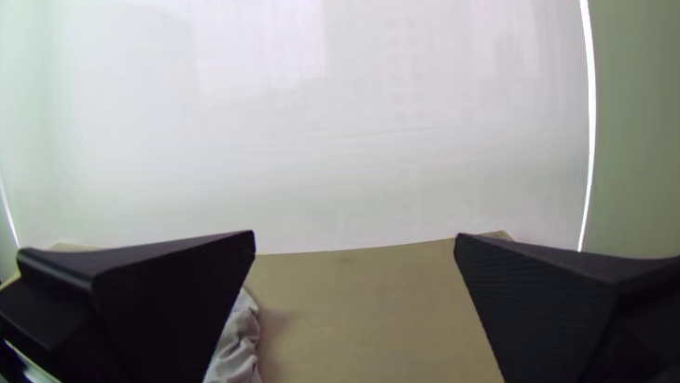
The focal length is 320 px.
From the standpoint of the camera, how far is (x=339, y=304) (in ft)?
1.48

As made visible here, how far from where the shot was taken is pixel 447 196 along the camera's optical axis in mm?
606

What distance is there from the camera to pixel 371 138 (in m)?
0.58

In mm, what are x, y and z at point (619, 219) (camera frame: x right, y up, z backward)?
(714, -98, -590)

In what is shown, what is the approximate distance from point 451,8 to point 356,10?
180mm

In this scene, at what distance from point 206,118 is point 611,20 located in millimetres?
938

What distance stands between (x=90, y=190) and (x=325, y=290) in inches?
25.38

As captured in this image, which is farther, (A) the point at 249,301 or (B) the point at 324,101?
(B) the point at 324,101

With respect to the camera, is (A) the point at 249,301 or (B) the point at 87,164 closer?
(A) the point at 249,301

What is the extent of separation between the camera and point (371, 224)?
2.052 ft

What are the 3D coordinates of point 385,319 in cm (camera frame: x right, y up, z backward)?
(6.0, -17.4, -40.9)

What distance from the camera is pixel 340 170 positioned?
0.60 m

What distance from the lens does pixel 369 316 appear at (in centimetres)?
42.0

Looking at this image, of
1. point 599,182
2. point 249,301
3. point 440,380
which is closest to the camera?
point 440,380

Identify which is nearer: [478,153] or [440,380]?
[440,380]

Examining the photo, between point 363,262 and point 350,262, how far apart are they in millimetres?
24

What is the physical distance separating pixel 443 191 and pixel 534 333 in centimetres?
56.6

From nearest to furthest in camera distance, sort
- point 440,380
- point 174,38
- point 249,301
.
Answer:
1. point 440,380
2. point 249,301
3. point 174,38

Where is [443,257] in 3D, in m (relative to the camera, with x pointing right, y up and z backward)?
(0.177, -0.117, -0.529)

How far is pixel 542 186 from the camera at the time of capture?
59.5cm

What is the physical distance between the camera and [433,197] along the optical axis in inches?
23.88

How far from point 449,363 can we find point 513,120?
472 mm

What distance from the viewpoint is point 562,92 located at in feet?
1.75
